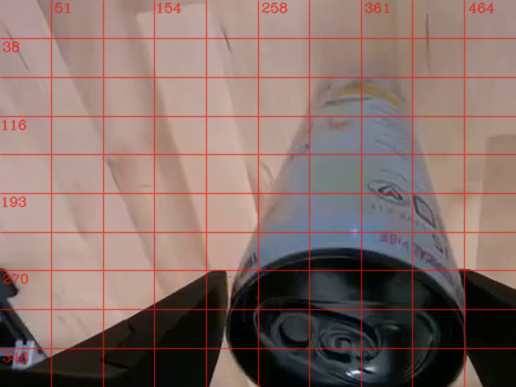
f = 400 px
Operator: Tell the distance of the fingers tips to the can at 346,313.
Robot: 0.8 inches in a straight line.
